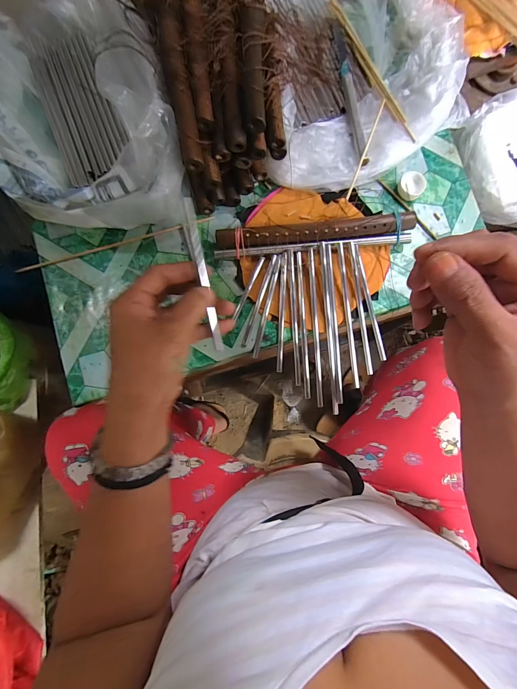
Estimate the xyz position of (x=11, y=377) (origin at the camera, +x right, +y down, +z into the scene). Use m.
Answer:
(-0.386, 0.055, 0.511)

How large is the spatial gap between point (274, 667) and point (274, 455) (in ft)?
1.193

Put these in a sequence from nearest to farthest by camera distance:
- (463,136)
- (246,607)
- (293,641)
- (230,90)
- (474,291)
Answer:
(474,291), (293,641), (246,607), (230,90), (463,136)

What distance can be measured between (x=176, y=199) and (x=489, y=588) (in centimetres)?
44.2

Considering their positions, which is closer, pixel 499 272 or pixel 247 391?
pixel 499 272

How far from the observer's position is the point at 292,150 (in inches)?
14.11

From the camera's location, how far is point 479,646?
163 mm

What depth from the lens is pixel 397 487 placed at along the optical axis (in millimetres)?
392

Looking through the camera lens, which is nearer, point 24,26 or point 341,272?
point 341,272

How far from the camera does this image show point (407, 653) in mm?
172

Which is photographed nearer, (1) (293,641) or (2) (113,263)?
(1) (293,641)

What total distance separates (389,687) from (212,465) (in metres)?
0.338

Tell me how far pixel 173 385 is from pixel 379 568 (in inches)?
8.14

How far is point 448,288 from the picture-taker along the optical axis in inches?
6.44

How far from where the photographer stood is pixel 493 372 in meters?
0.163

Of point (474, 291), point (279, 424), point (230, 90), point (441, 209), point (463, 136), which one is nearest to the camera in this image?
point (474, 291)

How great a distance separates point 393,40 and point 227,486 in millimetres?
651

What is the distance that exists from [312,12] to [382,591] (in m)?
0.639

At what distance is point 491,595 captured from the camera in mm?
196

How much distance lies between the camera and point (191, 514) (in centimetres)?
41.3

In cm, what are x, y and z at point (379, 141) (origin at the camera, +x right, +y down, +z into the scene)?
(14.7, -24.1, 37.5)

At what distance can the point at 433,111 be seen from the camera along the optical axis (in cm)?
37.6

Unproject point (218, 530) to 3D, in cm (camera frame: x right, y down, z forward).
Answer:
(-4.8, 23.3, 37.3)
